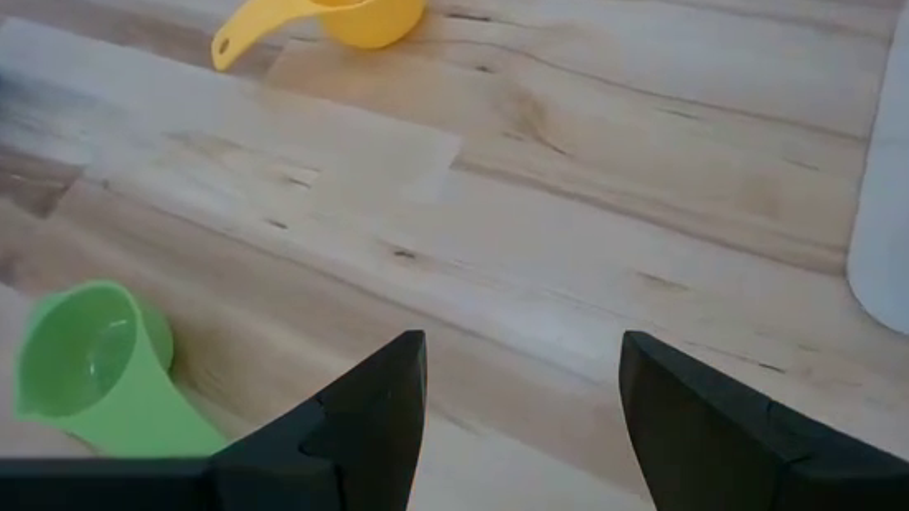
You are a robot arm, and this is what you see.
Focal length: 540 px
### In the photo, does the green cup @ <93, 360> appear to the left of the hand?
yes

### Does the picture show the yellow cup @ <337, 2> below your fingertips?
no

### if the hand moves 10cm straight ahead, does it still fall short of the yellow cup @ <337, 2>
yes

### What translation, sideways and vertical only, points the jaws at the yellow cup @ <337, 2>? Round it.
left by 9cm / up by 9cm

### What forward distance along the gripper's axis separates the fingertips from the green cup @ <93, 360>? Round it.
about 14cm

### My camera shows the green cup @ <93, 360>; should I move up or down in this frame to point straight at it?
down

